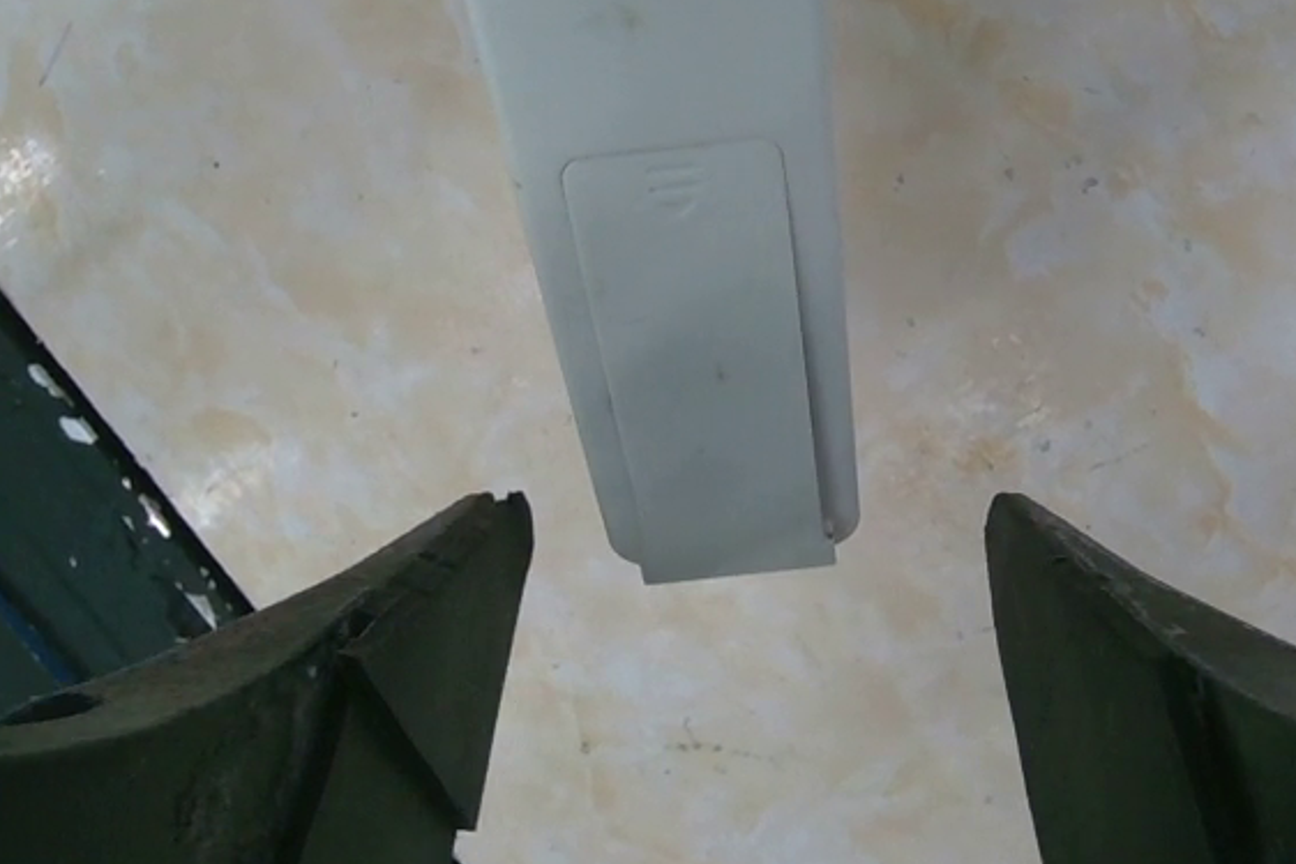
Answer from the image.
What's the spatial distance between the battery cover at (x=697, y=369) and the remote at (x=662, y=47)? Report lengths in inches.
1.5 inches
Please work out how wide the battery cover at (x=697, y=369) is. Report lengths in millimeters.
24 millimeters
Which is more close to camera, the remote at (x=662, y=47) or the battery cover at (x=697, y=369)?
the remote
